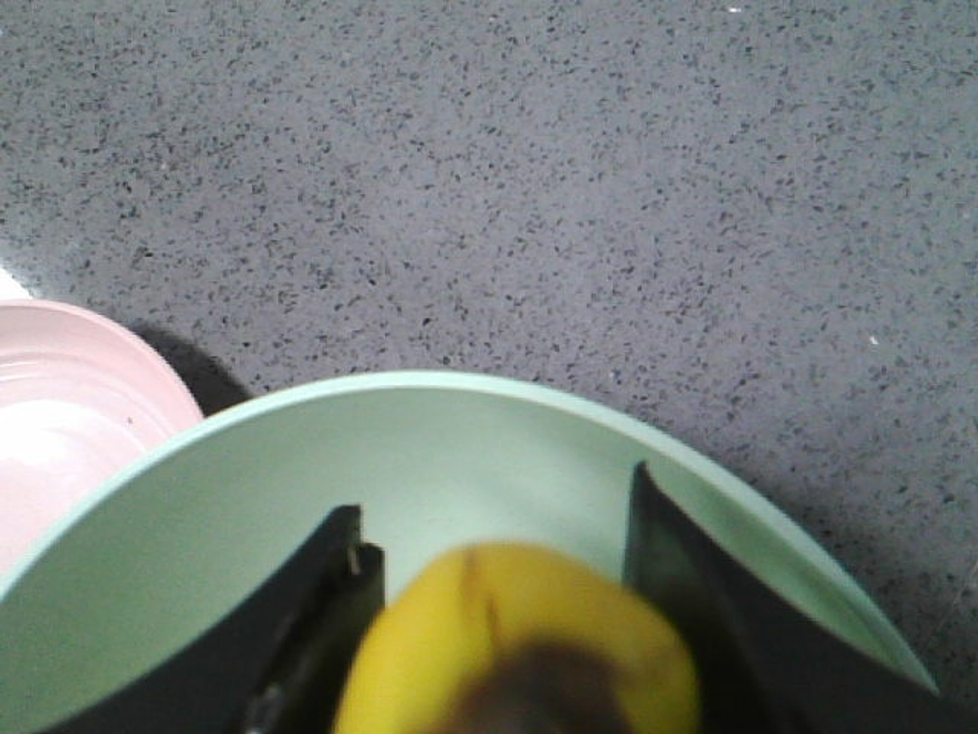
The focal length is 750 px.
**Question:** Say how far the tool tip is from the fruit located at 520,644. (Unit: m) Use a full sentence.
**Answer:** Right now, the fruit located at 520,644 is 0.040 metres from the gripper tips.

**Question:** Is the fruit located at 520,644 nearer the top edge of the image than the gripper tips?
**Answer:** No.

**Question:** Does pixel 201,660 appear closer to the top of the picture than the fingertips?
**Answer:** No.

